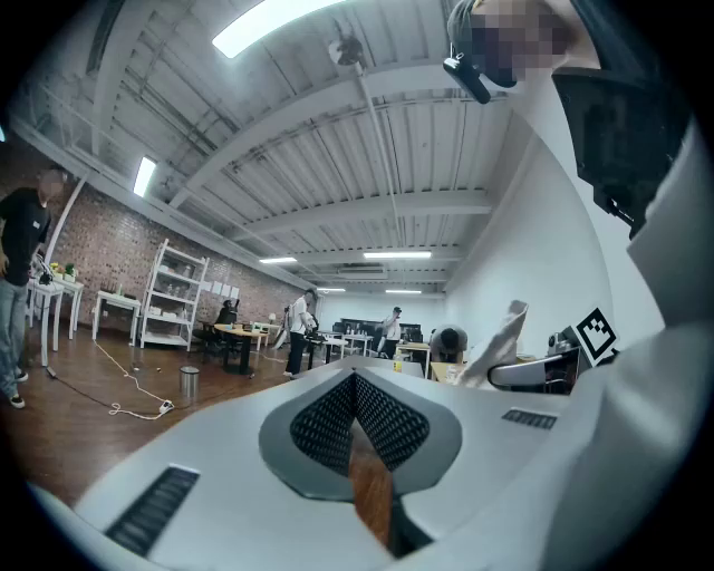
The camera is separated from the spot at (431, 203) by 2.0 m.
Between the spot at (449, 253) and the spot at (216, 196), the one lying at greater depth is the spot at (449, 253).
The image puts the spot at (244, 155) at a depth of 1.6 m.
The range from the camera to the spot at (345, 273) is 5.1 m.
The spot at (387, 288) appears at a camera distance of 5.3 m.
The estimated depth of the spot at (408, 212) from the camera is 2.1 m.
